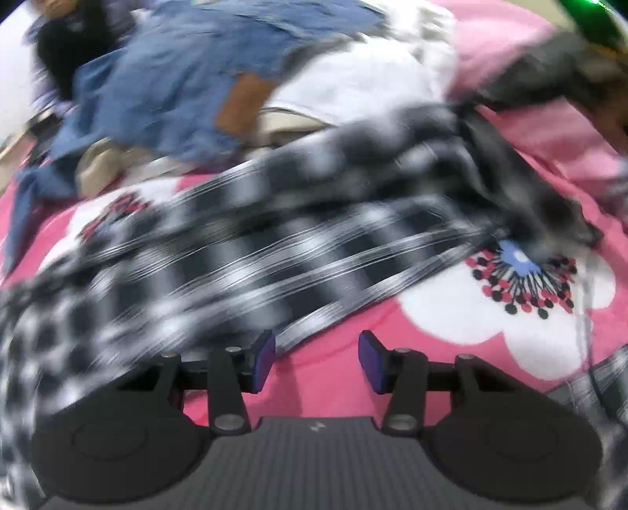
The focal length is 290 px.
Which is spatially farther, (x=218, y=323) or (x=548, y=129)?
(x=548, y=129)

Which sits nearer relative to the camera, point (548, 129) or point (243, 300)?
point (243, 300)

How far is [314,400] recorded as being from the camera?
159mm

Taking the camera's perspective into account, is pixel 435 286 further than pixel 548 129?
No

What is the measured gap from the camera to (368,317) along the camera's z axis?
18.9 centimetres

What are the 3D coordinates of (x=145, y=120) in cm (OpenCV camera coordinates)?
(-17.9, -15.8, 24.4)

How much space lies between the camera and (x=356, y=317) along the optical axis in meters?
0.189

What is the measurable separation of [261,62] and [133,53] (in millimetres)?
168

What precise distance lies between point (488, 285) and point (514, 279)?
0.029 meters

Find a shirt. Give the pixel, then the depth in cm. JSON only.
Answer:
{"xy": [298, 243], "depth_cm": 22.5}

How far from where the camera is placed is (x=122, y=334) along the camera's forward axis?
7.18 inches

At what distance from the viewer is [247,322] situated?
188 millimetres

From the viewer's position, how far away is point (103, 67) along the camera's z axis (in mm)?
223

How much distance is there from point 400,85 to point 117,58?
1.084 feet

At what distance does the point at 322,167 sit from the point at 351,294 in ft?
0.351

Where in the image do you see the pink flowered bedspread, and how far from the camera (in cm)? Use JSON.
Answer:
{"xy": [450, 313], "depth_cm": 18.6}

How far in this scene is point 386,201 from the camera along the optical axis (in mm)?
247

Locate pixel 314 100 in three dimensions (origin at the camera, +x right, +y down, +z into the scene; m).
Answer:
(-0.001, -0.153, 0.234)

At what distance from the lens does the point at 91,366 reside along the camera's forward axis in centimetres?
16.7
